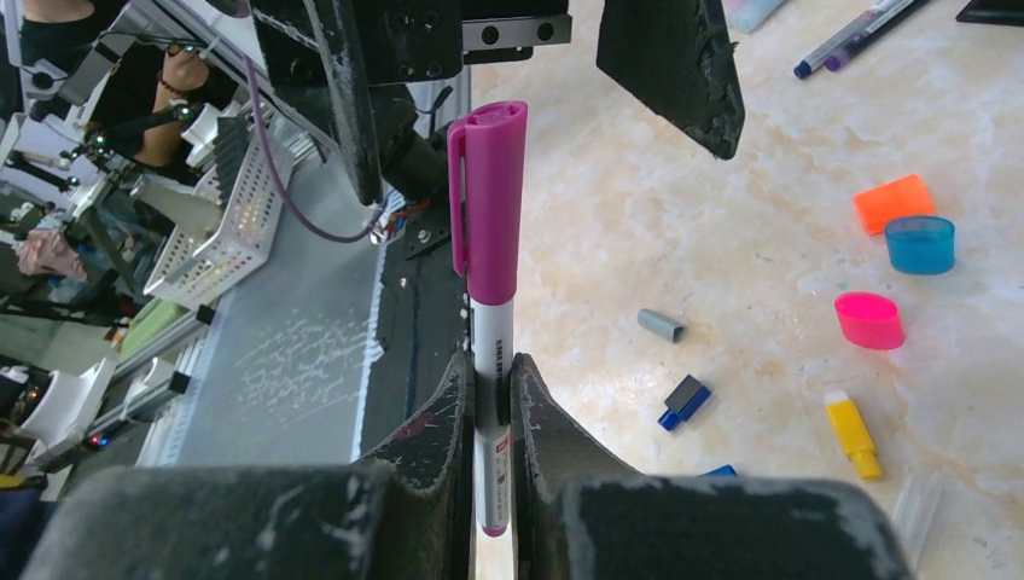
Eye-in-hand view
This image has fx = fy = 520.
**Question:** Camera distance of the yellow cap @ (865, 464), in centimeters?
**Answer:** Somewhere near 23.0 centimeters.

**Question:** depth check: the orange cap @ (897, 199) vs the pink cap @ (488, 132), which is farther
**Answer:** The orange cap is more distant.

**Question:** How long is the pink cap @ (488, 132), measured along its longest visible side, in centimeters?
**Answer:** 4.1 centimeters.

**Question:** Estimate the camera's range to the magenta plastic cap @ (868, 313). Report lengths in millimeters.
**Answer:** I'd say 240 millimeters.

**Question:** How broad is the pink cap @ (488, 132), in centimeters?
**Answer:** Probably around 1.4 centimeters.

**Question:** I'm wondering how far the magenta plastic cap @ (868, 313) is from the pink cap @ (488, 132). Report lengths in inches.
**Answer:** I'd say 9.0 inches.

